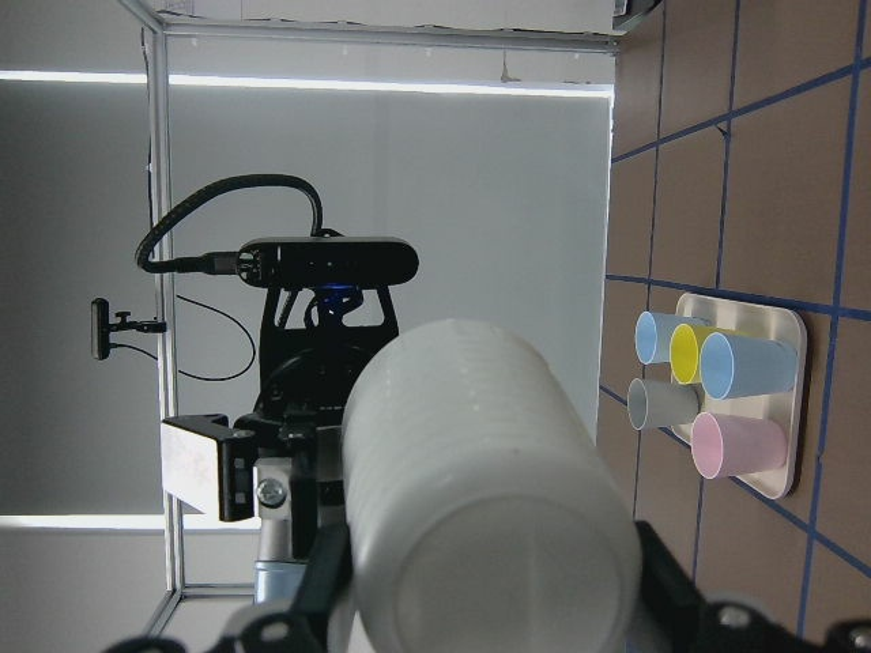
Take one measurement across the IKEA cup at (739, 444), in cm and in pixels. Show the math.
Real size ≈ 6.4 cm
Endpoints: (739, 416), (739, 474)
Size in the image = 474 - 416 = 58 px
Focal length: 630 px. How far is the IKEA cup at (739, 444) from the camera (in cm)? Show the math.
Depth = focal length * real size / size in the image = 630 * 6.4 / 58 = 69.5 cm
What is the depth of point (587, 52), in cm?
131.3
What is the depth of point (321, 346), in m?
0.319
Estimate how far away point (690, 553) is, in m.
0.949
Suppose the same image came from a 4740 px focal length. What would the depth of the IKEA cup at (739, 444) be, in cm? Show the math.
Depth = focal length * real size / size in the image = 4740 * 6.4 / 58 = 523.0 cm
